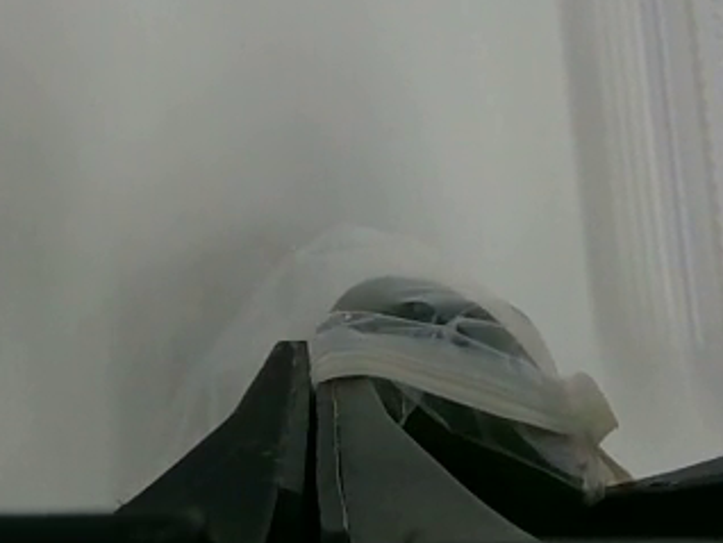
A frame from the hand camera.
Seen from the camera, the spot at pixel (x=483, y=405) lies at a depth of 14.4 centimeters.
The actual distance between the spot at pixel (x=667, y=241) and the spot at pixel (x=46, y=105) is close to 24.3 centimeters.
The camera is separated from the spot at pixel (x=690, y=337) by 35.4 centimeters.
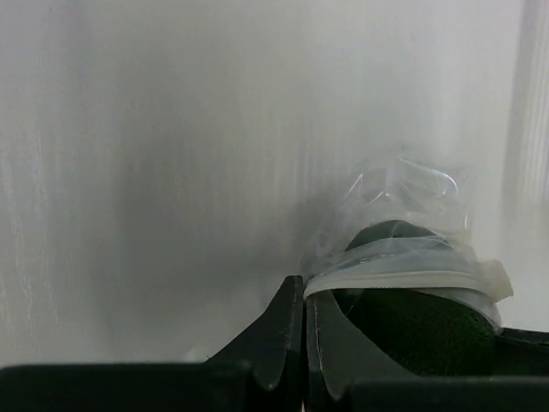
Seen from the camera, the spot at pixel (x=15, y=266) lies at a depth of 10.8 centimeters.
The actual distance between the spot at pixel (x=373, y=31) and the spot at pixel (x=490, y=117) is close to 9.2 centimeters.
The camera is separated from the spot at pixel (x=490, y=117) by 21.9 centimeters.
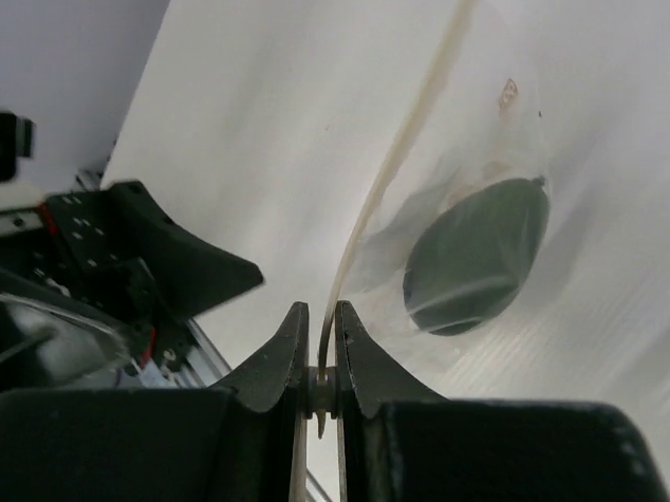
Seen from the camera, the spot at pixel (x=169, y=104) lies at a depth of 54.5 centimeters.
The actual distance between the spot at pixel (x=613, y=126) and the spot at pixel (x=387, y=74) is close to 18.1 centimeters.
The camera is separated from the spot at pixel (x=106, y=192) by 25.5 centimeters.
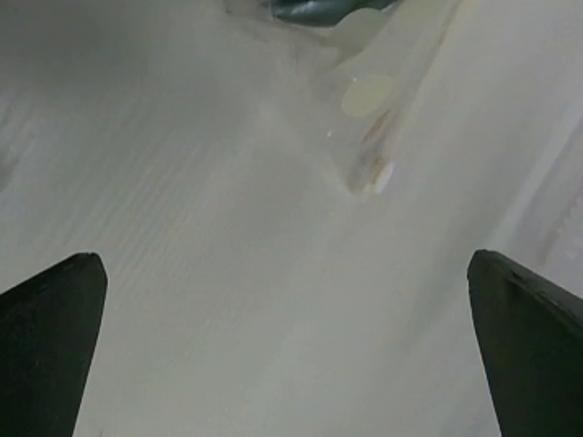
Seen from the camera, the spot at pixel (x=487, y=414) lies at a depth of 57.2 centimeters.
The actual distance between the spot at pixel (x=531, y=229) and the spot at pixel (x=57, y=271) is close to 37.7 centimeters.
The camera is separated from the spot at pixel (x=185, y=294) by 22.7 centimeters.
